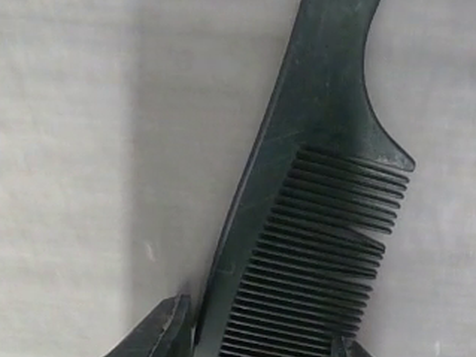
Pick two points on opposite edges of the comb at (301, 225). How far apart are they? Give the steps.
Actual span ≈ 3.5 cm
Edges: (231, 202), (383, 252)
Apparent span = √((383 - 231)² + (252 - 202)²) = 160 px
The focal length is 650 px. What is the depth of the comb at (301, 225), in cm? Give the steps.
Depth = focal length × actual span / apparent span = 650 × 3.5 / 160 = 14.2 cm
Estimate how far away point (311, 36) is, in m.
0.12
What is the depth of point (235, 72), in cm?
12.8
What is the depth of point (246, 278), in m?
0.14
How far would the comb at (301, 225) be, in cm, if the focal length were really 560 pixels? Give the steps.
Depth = focal length × actual span / apparent span = 560 × 3.5 / 160 = 12.2 cm
